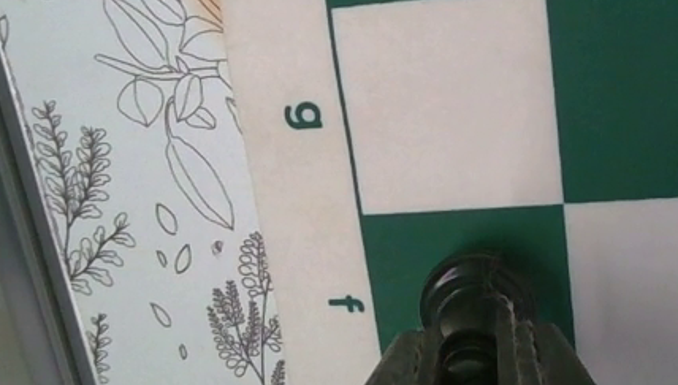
- So is point <257, 324> further from the camera than 10 inches, would you say? Answer yes or no.
- no
- Depth reading at point <282, 268>? Roughly is fine. Write numbers in words.
- five inches
- How much distance separates the camera from point <182, 133>? Roughly is fine. Write numbers in words.
- five inches
- Does point <271, 151> or point <106, 263> sit farther from the camera?
- point <106, 263>
- Find the distance between point <575, 221> and the camera. Roughly is fine. Write numbers in words.
- four inches
- Q: distance between point <114, 330> and point <271, 151>? Roughly is fine. Write numbers in words.
- two inches
